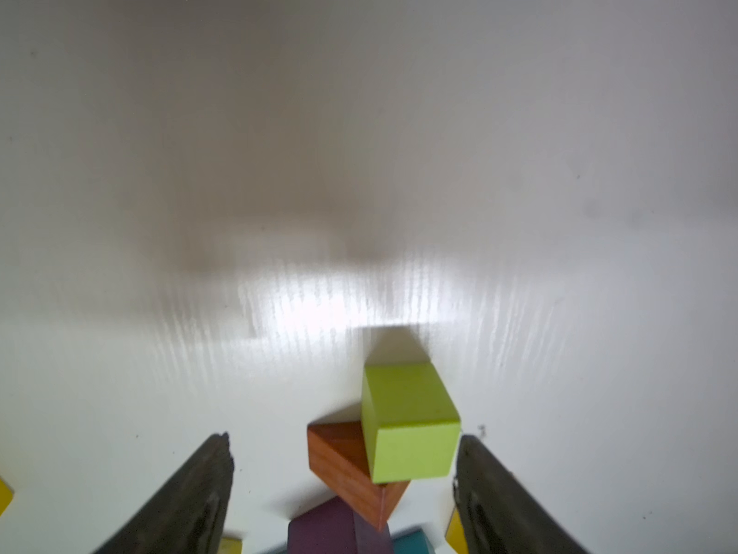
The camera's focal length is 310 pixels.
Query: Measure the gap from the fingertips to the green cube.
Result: The straight-line distance between the gripper tips and the green cube is 1.1 inches.
